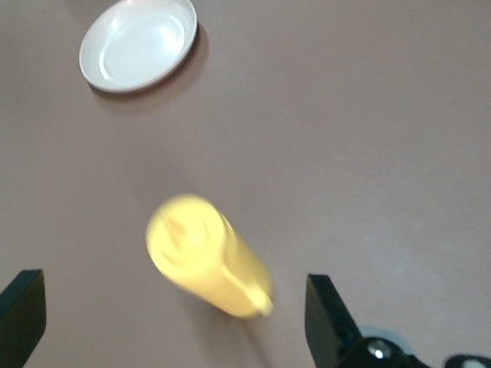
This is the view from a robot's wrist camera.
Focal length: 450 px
Prompt: Distance of the yellow bottle from the gripper fingertips?
[A] 15.8 cm
[B] 31.2 cm
[C] 8.0 cm
Response: A

